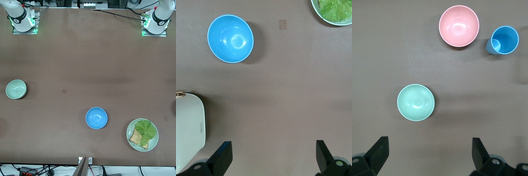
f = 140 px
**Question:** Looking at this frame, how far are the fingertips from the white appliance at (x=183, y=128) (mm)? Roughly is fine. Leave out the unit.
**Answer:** 380

